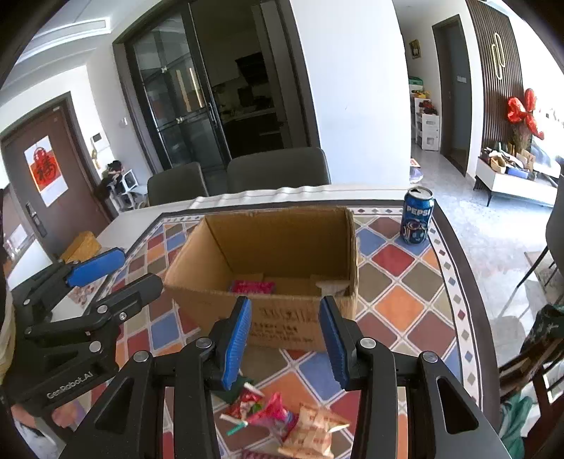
Which one is deeper in the image, the spot at column 233, row 63 or the spot at column 235, row 91?
=> The spot at column 235, row 91.
Between the spot at column 299, row 192 and the spot at column 209, row 375, which is at greater depth?
=> The spot at column 299, row 192.
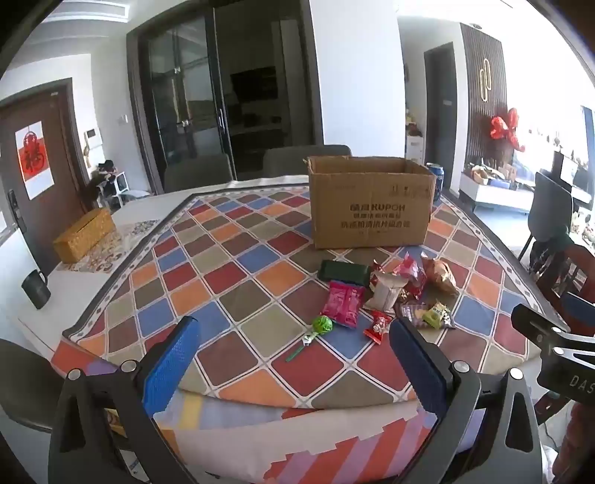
Which one is deeper in the image, the spot at column 307, row 440 or the spot at column 478, row 236?
=> The spot at column 478, row 236.
Between the spot at column 428, row 90 and the spot at column 285, row 419, which is at greater depth?
=> The spot at column 428, row 90.
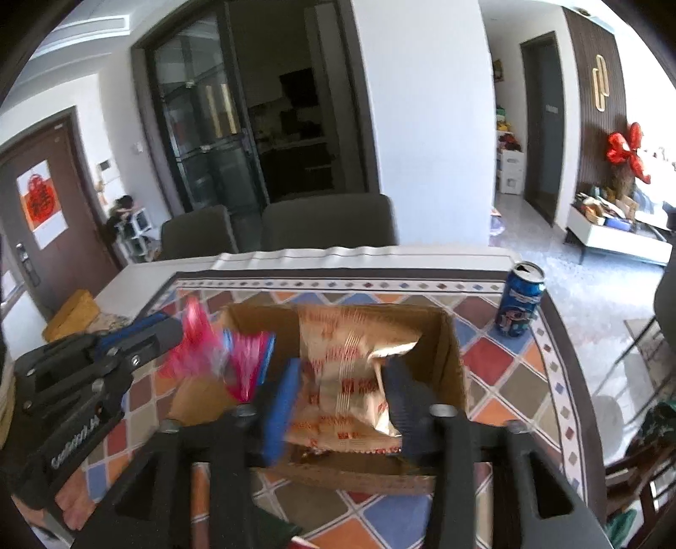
Which one is deeper in the image, the spot at column 474, row 224 or the spot at column 230, row 191?
=> The spot at column 230, row 191.
Between the spot at column 318, row 348 and the spot at column 296, row 130, which is at greater depth?
=> The spot at column 296, row 130.
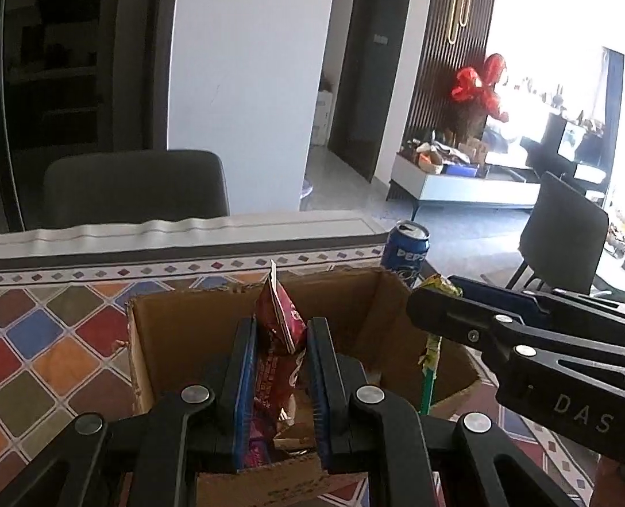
Which one is deeper in the image, the spot at column 305, row 77 or the spot at column 547, row 114?
=> The spot at column 547, row 114.
Between the spot at column 340, row 376 and the spot at column 558, row 230, which is at greater depth?
=> The spot at column 558, row 230.
